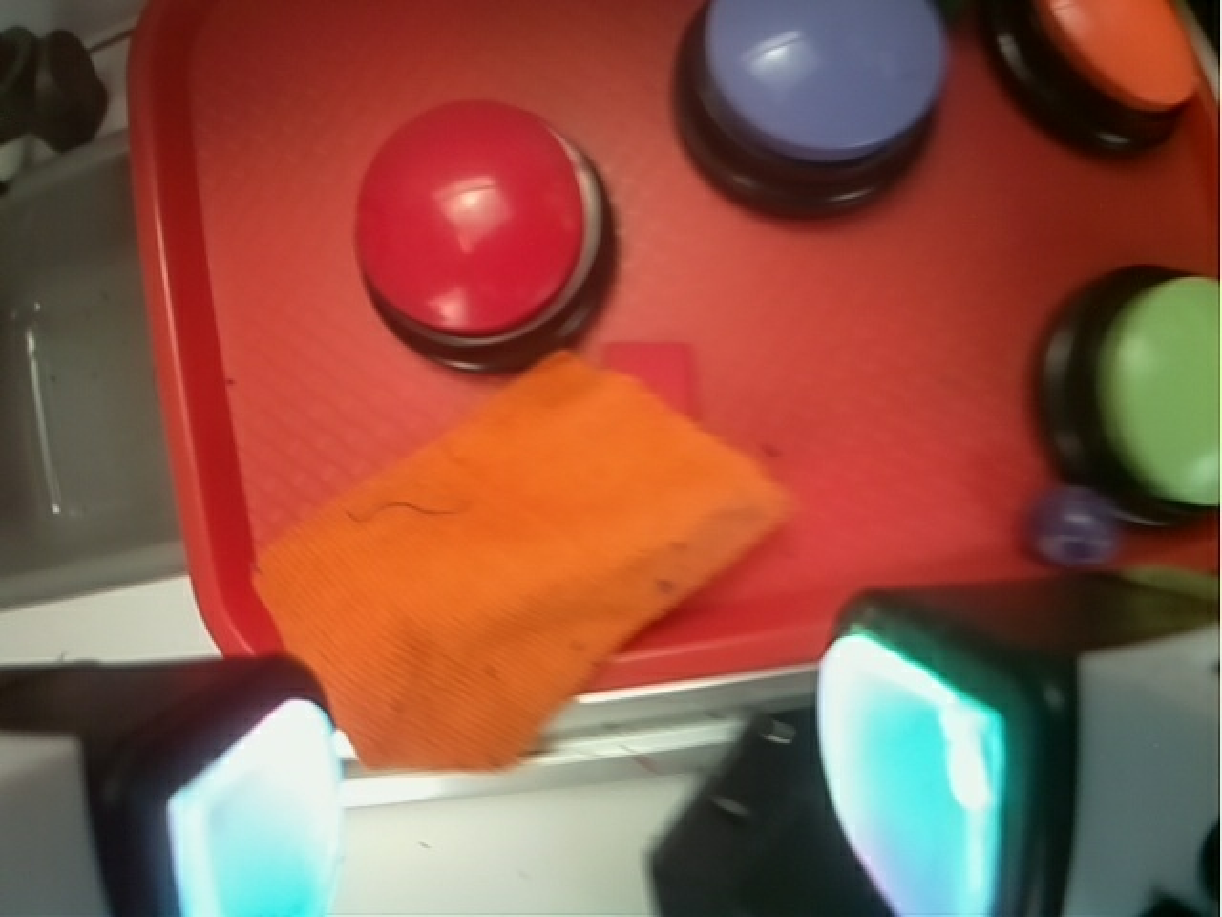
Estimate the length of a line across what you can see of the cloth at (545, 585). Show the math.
Physical size ≈ 9.2 cm
Opposite edges: (444, 435), (601, 667)
Size in the image = √((601 − 444)² + (667 − 435)²) = 280 px
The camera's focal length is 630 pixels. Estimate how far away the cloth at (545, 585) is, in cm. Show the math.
Depth = focal length × physical size / size in the image = 630 × 9.2 / 280 = 20.7 cm
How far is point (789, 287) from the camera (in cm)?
21.1
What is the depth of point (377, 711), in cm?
19.2
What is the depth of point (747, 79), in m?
0.182
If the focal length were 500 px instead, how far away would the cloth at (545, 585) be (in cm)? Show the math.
Depth = focal length × physical size / size in the image = 500 × 9.2 / 280 = 16.4 cm
